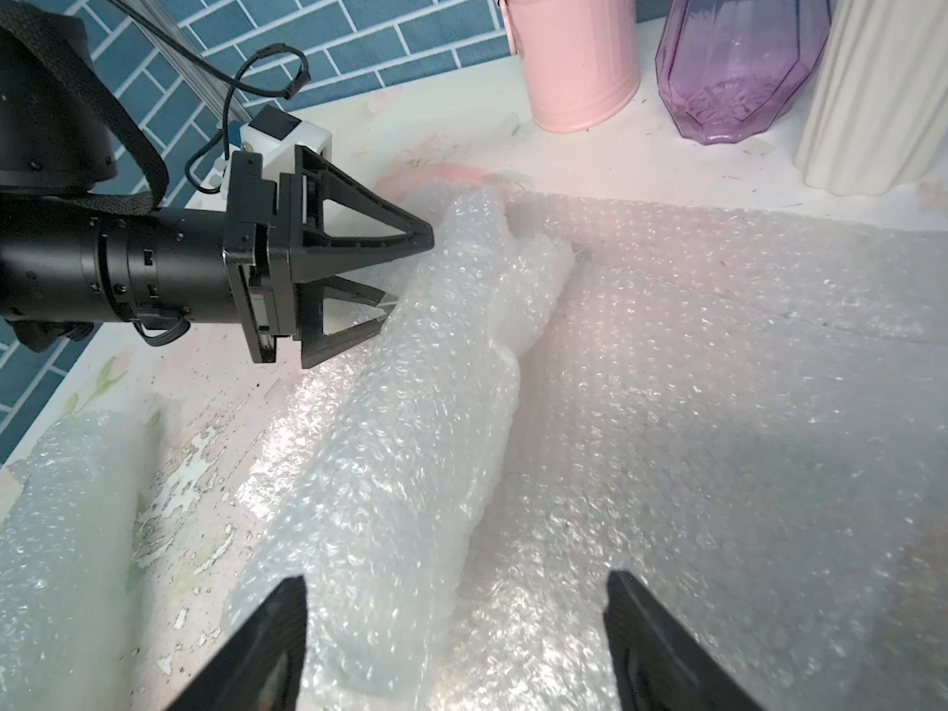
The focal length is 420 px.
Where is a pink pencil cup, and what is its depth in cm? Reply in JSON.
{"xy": [569, 17], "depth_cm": 28.9}
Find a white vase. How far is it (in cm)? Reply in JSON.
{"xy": [924, 22], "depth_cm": 16.9}
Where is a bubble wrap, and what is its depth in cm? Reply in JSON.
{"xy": [350, 507], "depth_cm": 16.9}
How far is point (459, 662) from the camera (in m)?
0.205
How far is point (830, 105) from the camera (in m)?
0.213
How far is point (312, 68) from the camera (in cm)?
60.6
